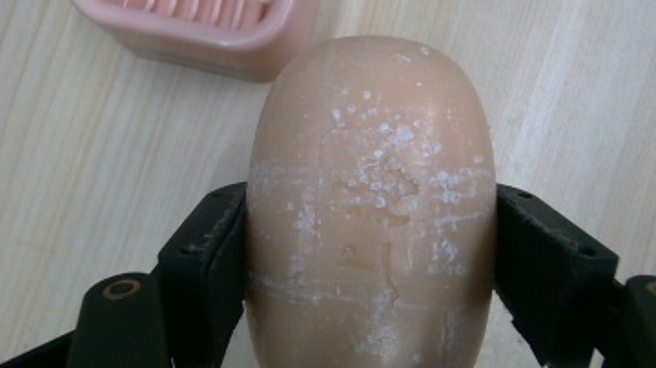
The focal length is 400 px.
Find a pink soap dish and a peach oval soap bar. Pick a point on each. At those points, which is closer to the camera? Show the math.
Pink soap dish: pixel (219, 19), depth ≈ 13.7 cm
Peach oval soap bar: pixel (370, 195), depth ≈ 7.3 cm
Compare the depths: 7.3 < 13.7
Answer: peach oval soap bar
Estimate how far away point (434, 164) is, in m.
0.075
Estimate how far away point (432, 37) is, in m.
0.162
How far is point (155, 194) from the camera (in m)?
0.167
